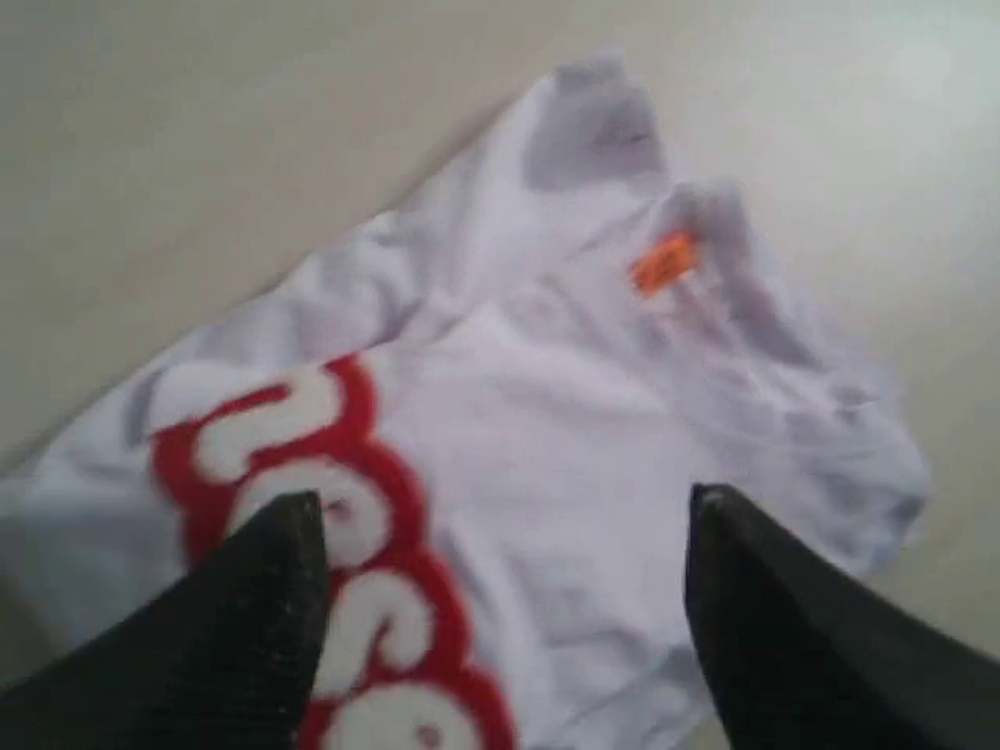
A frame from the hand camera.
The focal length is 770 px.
Input: What does the small orange neck tag measure across? (Unit: mm)
Output: 18 millimetres
Input: If you measured from the camera, would the T-shirt @ 505,467 or the small orange neck tag be closer?
Output: The T-shirt
